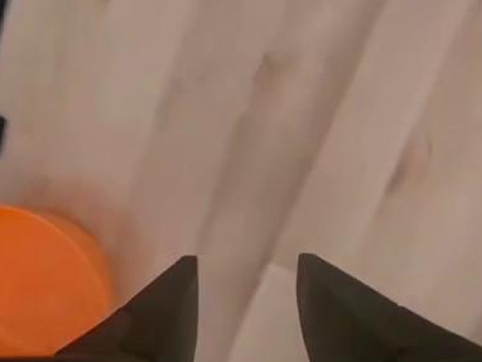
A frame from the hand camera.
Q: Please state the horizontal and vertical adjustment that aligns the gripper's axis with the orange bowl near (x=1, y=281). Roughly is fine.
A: Before approaching the orange bowl, the arm must first move 144 millimeters to the left and 83 millimeters down.
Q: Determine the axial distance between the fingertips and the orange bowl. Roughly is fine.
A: The gripper's remaining advance to be level with the orange bowl is 128 millimeters.
